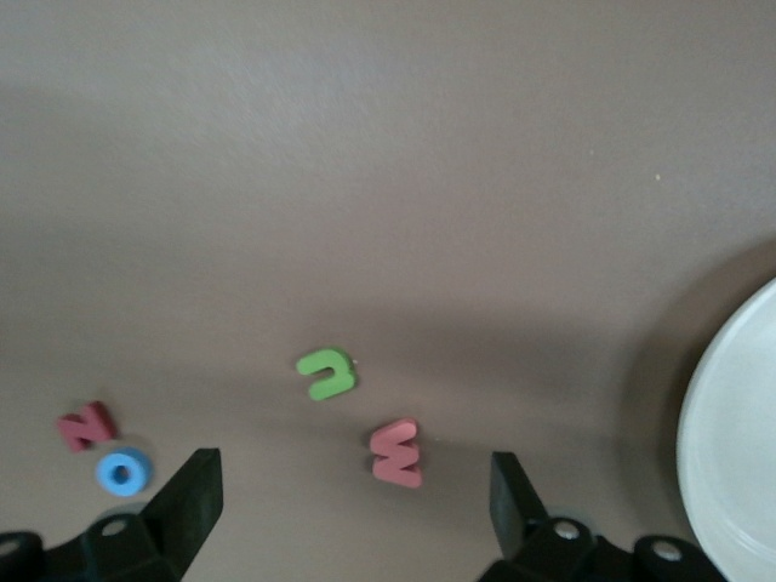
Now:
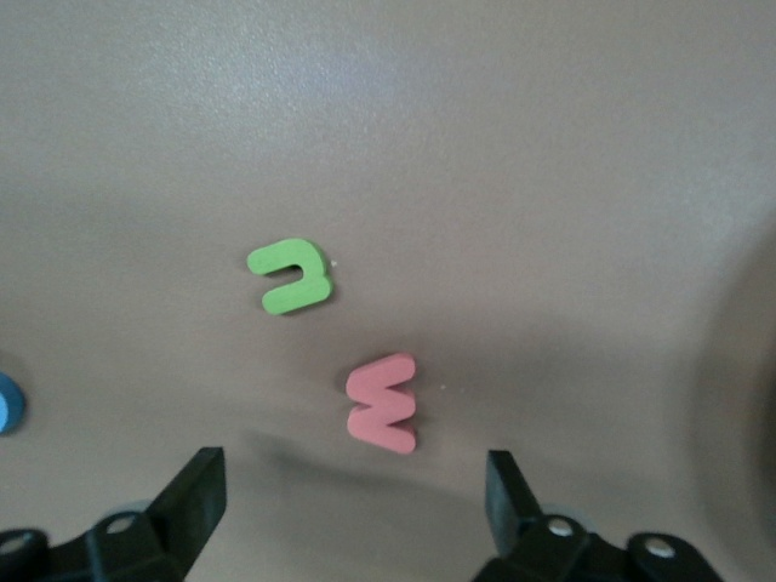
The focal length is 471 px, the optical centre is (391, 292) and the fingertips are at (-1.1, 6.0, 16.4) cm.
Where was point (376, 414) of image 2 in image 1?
[392, 462]
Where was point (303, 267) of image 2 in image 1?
[334, 368]
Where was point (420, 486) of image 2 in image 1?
[427, 510]
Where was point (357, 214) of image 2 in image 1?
[371, 326]
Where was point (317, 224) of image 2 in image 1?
[341, 336]
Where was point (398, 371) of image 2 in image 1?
[405, 432]
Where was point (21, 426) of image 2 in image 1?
[151, 484]
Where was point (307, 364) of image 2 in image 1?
[341, 431]
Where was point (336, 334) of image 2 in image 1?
[360, 408]
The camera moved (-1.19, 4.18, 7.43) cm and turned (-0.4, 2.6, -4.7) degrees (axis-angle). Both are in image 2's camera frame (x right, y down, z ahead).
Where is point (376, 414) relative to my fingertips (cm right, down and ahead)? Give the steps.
Match in image 1: (392, 462)
Lens distortion: small
With the camera's turn undone = (392, 462) rotated by (0.4, -2.6, 4.7) degrees = (357, 457)
Parallax in y = 457 − 414 = 43 px
Pixels from centre = 457 − 292 = 165 px
Depth = (focal length × move down − pixels from centre × move ahead) ÷ parallax = (471 × 4.18 − 165 × 7.43) ÷ 43 = (1968.78 − 1225.95) ÷ 43 = 742.83 ÷ 43 = 17.3 cm
Right of the camera = (x − centre x) × depth ÷ focal length = (376 − 391) × 17.3 ÷ 471 = -0.6 cm
Down from the camera = (y − centre y) × depth ÷ focal length = (414 − 292) × 17.3 ÷ 471 = 4.5 cm
Offset = (right, down, depth) − fingertips = (-0.6, 4.5, 17.3) − (-1.1, 6.0, 16.4) = (0.5, -1.5, 0.9) cm
Between the fingers? maybe
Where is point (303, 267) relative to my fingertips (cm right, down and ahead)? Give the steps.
Match in image 1: (334, 368)
Lens distortion: small
With the camera's turn undone = (334, 368) rotated by (0.4, -2.6, 4.7) degrees = (306, 359)
Parallax in y = 359 − 267 = 92 px
Pixels from centre = 359 − 292 = 67 px
Depth = (focal length × move down − pixels from centre × move ahead) ÷ parallax = (471 × 4.18 − 67 × 7.43) ÷ 92 = (1968.78 − 497.81) ÷ 92 = 1470.97 ÷ 92 = 16.0 cm
Right of the camera = (x − centre x) × depth ÷ focal length = (303 − 391) × 16.0 ÷ 471 = -3.0 cm
Down from the camera = (y − centre y) × depth ÷ focal length = (267 − 292) × 16.0 ÷ 471 = -0.8 cm
Offset = (right, down, depth) − fingertips = (-3.0, -0.8, 16.0) − (-1.1, 6.0, 16.4) = (-1.9, -6.8, -0.4) cm
Between the fingers? no
